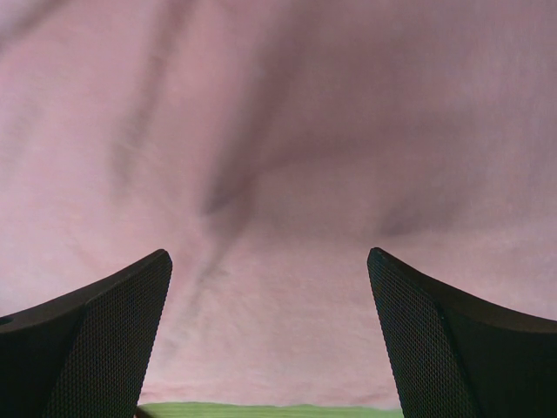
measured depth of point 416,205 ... 6 in
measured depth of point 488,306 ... 3 in
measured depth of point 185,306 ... 9 in
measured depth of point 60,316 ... 3 in
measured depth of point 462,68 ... 5 in
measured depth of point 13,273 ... 10 in
